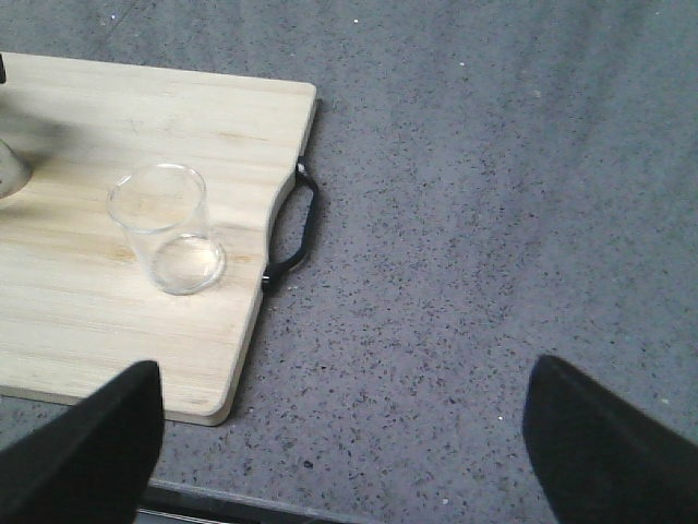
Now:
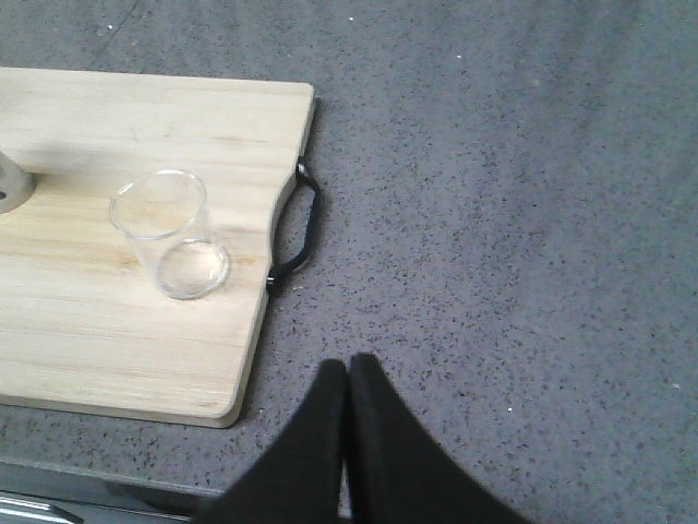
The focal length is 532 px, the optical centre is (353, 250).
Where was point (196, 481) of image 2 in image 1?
[183, 479]
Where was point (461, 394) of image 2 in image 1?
[452, 401]
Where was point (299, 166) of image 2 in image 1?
[298, 166]
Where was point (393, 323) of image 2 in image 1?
[386, 327]
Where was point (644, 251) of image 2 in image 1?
[637, 266]
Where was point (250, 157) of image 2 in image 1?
[250, 155]
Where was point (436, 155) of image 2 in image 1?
[436, 161]
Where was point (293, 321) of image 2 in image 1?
[287, 321]
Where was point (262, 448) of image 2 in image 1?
[251, 447]
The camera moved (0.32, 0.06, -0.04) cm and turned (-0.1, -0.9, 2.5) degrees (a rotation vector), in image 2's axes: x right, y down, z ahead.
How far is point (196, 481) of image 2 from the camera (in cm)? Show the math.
Same point in image 1: (183, 479)
Lens distortion: small
With the camera's turn undone = (183, 479) rotated by (0.1, 0.9, -2.5) degrees = (202, 484)
Shift in x = 202 - 196 = 6 px, too small to triangulate
Depth ≈ 25.8 cm
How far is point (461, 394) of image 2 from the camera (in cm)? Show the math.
Same point in image 1: (452, 401)
Lens distortion: small
With the camera's turn undone = (452, 401) rotated by (0.1, 0.9, -2.5) degrees = (467, 396)
Shift in x = 467 - 461 = 6 px, too small to triangulate
Depth ≈ 28.5 cm
